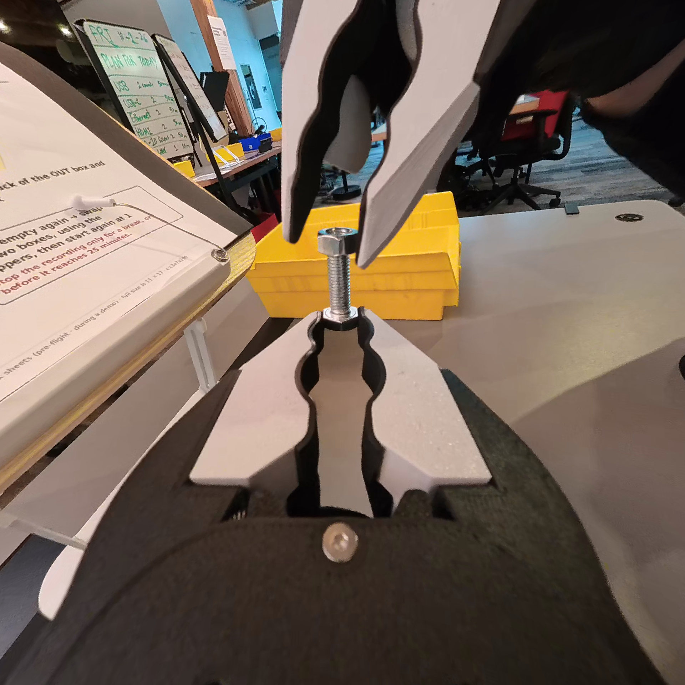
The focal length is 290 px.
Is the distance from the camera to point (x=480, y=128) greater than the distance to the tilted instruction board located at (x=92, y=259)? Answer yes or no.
no
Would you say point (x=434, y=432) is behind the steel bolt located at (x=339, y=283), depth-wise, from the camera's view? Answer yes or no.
no
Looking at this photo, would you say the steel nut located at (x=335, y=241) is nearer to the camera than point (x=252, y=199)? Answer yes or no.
yes
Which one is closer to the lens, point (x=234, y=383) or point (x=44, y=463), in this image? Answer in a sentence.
From the camera's viewpoint, the closer of point (x=234, y=383) and point (x=44, y=463) is point (x=234, y=383).
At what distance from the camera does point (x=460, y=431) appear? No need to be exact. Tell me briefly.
The camera depth at point (x=460, y=431) is 7 centimetres.
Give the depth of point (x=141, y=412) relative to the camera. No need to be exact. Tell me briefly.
The camera's distance to point (x=141, y=412) comes out to 36 centimetres.
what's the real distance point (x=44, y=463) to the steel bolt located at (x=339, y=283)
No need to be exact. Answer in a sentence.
distance from point (x=44, y=463) to the steel bolt located at (x=339, y=283) is roughly 182 centimetres
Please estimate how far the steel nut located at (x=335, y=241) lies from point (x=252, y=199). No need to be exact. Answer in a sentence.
The 3D distance between the steel nut located at (x=335, y=241) and point (x=252, y=199) comes to 368 centimetres.
